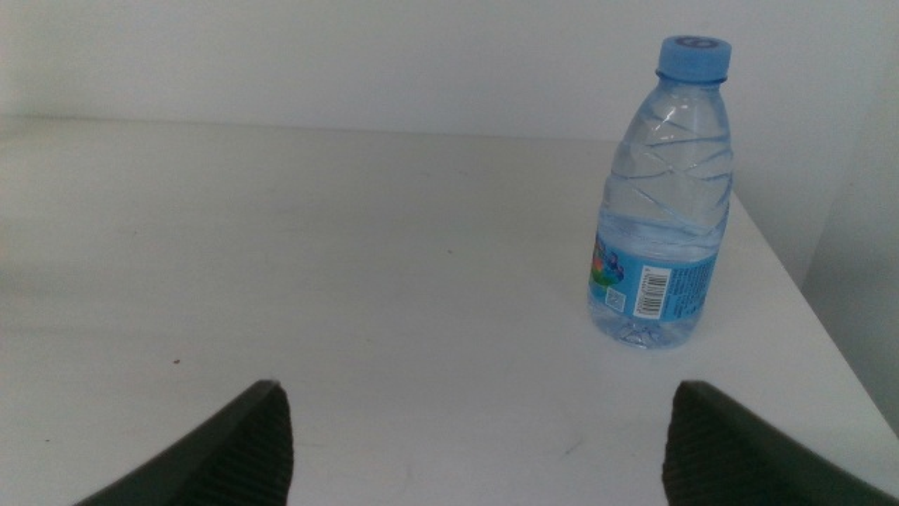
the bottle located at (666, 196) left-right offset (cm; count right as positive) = 10
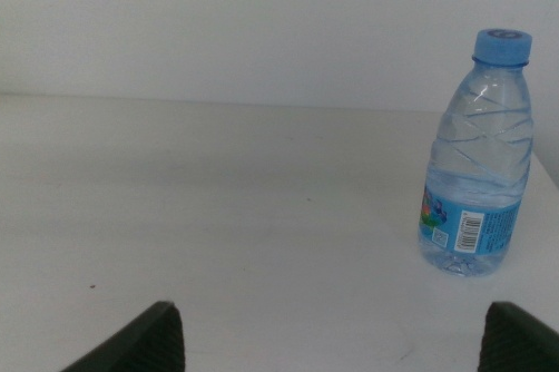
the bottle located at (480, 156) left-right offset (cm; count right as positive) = 10
